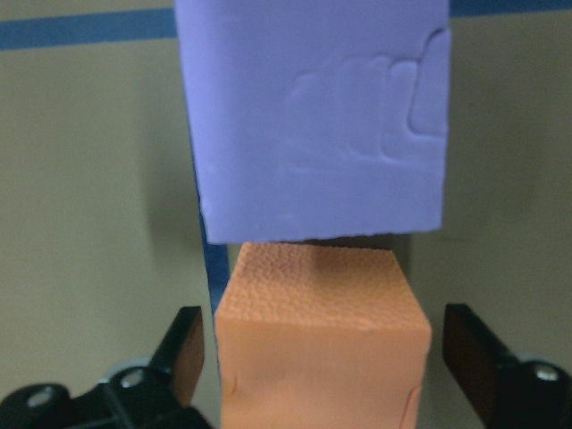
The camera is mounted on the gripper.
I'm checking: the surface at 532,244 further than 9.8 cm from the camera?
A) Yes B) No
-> A
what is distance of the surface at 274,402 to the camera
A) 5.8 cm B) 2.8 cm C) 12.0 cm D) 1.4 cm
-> C
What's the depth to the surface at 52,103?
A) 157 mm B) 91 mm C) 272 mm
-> A
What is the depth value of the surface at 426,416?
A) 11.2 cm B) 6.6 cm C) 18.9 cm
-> C
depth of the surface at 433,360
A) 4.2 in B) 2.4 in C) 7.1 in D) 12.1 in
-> C
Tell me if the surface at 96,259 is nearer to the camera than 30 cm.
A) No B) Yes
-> B
